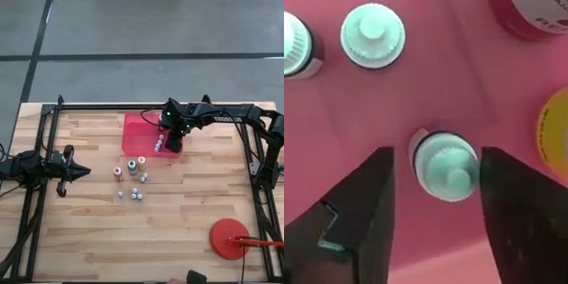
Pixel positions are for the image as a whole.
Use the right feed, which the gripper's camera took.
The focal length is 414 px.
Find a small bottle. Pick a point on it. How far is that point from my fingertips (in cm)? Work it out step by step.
Where the fingertips would meet: pixel (446, 171), depth ~ 10.9 cm
Small bottle: pixel (445, 164), depth ~ 10.2 cm
Forward = object depth - fingertip depth = 10.2 - 10.9 = -0.7 cm
Right of the fingertips ~ -0.1 cm
Down from the fingertips ~ -0.3 cm
Distance = sqrt(forward**2 + right**2 + down**2) = sqrt((-0.7)**2 + (-0.1)**2 + (-0.3)**2) = 0.8 cm
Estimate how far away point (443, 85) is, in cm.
14.9
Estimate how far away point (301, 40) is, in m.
0.109
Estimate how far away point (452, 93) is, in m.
0.149
